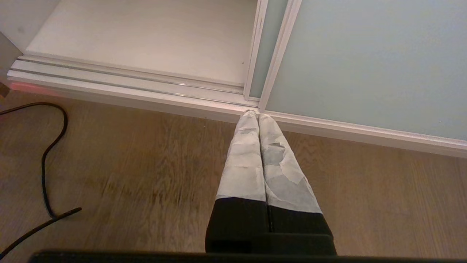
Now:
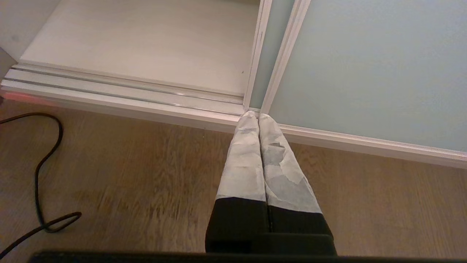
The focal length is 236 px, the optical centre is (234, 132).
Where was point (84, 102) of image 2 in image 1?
[88, 92]
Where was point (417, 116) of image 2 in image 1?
[412, 103]
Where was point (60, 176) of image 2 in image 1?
[65, 163]
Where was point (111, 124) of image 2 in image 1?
[115, 114]
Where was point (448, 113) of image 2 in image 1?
[442, 99]
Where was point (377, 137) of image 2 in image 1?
[374, 125]
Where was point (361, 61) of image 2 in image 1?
[356, 46]
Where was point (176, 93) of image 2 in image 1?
[179, 83]
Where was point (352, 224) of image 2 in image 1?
[350, 210]
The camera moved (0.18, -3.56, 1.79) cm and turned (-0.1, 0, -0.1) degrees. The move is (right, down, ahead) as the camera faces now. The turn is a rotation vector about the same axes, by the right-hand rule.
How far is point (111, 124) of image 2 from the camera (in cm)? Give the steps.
Same point in image 1: (115, 114)
Lens distortion: small
Corrected for the turn = (115, 114) rotated by (0.1, 0, 0.1) degrees = (115, 113)
Parallax in y = 113 - 124 = -11 px
Pixels from centre = 113 - 132 = -19 px
Depth = (focal length × move down - pixels from centre × move ahead) / parallax = (236 × (-3.56) - (-19) × 1.79) / (-11) = (-840.16 - (-34.01)) / (-11) = -806.15 / (-11) = 73.3 cm
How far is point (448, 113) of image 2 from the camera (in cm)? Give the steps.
Same point in image 1: (442, 99)
Lens distortion: small
Corrected for the turn = (442, 99) rotated by (0.1, 0, 0.1) degrees = (442, 99)
Parallax in y = 99 - 113 = -14 px
Pixels from centre = 99 - 132 = -33 px
Depth = (focal length × move down - pixels from centre × move ahead) / parallax = (236 × (-3.56) - (-33) × 1.79) / (-14) = (-840.16 - (-59.07)) / (-14) = -781.09 / (-14) = 55.8 cm
